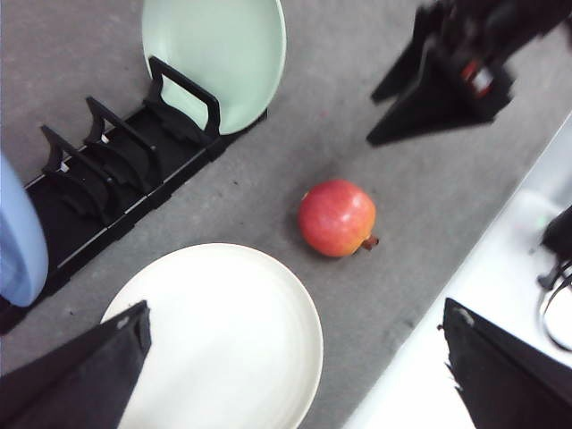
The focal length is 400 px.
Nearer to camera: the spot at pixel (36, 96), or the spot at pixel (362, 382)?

The spot at pixel (362, 382)

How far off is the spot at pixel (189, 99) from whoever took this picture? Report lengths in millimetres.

507 mm

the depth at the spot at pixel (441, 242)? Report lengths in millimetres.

472 mm

